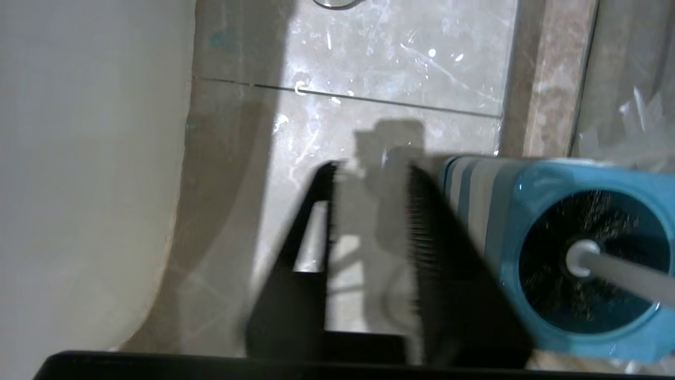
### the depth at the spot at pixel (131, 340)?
Approx. 0.321 m

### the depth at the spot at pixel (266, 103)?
Approx. 0.291 m

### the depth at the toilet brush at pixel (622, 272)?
Approx. 0.142 m

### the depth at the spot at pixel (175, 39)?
Approx. 0.271 m

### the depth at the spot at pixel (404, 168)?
Approx. 0.302 m

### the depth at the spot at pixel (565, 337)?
Approx. 0.156 m

